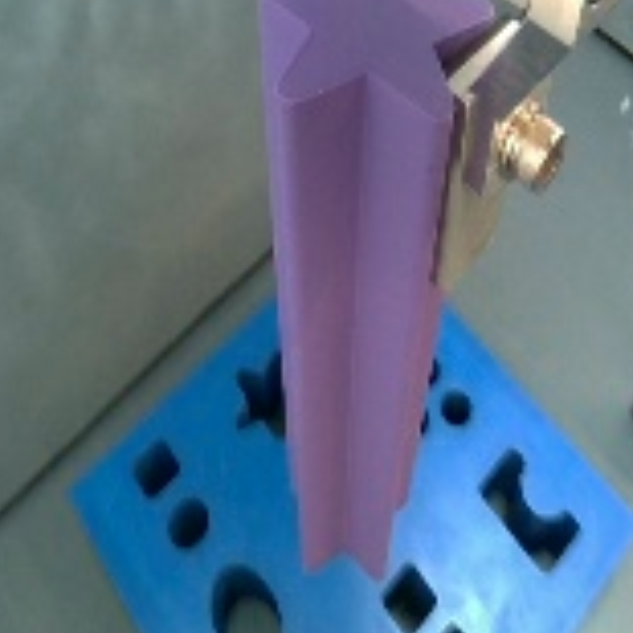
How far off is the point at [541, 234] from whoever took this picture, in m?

0.490 m

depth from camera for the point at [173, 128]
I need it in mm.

444 mm

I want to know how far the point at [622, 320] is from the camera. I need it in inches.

17.9 in

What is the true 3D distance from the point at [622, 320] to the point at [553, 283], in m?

0.053 m

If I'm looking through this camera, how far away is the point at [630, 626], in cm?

36.6 cm

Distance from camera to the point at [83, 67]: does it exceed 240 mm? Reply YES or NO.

YES

